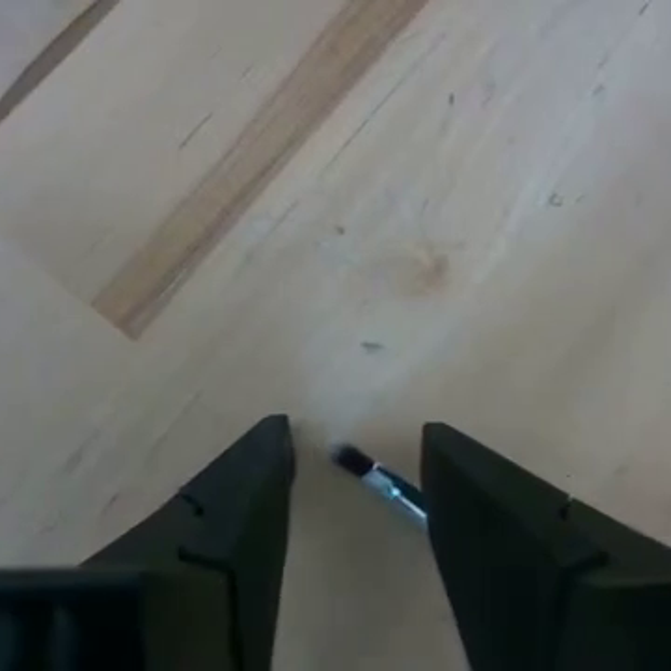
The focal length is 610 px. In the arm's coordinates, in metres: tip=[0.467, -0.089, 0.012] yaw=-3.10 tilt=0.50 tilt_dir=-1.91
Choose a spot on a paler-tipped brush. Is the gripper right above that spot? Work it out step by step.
Paler-tipped brush: at (383, 481)
Going straight down, the gripper lands at: (359, 445)
Gap right in the image: about 0.004 m
Gap up in the image: about -0.006 m
Image right, in the arm's axes = (cos(yaw), sin(yaw)) = (cos(-3.10), sin(-3.10)) = (-0.999, -0.042)
Image up, in the arm's axes = (-sin(yaw), cos(yaw)) = (0.042, -0.999)
Move = gap right * image right + gap up * image up = 0.004 * (-0.999, -0.042) + (-0.006) * (0.042, -0.999) = (-0.004, 0.006) m
New position = tip + move = (0.467, -0.089) + (-0.004, 0.006) = (0.463, -0.083) m
Length of the move = sqrt((-0.004)^2 + 0.006^2) = 0.007 m
Lined up (within 0.02 m)? 0.007 < 0.02, so yes
